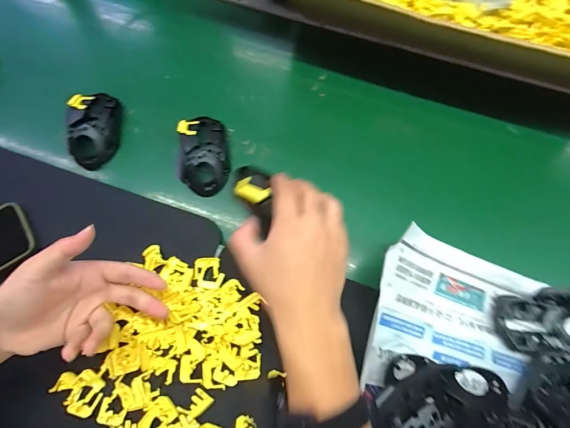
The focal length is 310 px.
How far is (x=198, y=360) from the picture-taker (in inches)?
13.78

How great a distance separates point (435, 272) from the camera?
0.371 meters

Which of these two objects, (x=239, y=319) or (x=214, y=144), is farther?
(x=214, y=144)

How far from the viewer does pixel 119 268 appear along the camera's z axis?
1.029ft

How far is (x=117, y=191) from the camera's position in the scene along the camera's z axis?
41.6 centimetres

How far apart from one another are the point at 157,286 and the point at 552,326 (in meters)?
0.450

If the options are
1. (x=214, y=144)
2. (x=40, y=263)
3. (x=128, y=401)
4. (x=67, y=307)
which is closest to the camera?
(x=40, y=263)

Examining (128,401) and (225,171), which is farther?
(225,171)

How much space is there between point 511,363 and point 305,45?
52.4cm

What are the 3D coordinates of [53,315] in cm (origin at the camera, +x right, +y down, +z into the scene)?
(-21.4, 9.4, 29.1)

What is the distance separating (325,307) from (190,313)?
17.8 cm

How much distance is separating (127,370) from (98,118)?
0.328 metres

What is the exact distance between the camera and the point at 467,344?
1.163 feet

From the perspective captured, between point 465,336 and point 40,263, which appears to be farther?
point 465,336

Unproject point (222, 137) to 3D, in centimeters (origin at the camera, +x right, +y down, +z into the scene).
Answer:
(-8.7, -10.6, 43.5)

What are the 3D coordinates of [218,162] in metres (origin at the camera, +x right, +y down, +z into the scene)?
(-0.088, -0.068, 0.418)

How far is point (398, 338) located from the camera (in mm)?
349

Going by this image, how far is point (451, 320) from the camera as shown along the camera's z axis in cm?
36.7

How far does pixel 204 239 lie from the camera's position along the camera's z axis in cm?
39.6

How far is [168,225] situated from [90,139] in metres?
0.163

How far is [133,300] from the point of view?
318mm

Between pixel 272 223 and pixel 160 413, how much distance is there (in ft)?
0.807

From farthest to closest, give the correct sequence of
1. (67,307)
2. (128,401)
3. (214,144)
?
(214,144) > (128,401) > (67,307)
